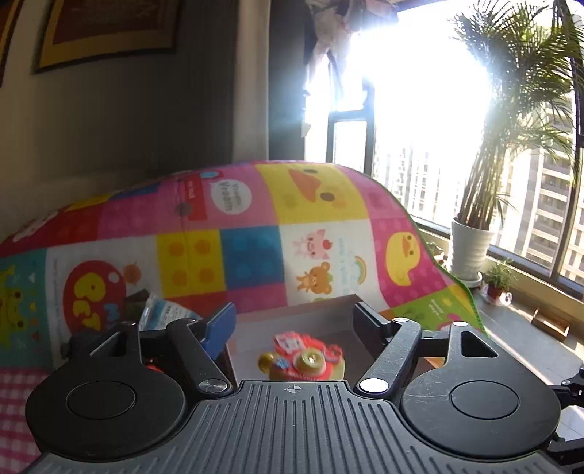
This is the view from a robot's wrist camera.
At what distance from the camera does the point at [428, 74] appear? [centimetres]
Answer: 171.1 centimetres.
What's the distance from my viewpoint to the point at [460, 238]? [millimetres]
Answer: Close to 1442 millimetres.
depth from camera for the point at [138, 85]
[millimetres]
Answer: 893 millimetres.
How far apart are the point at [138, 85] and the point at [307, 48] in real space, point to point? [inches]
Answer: It's about 55.5 inches.
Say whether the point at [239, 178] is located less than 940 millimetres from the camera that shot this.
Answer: yes
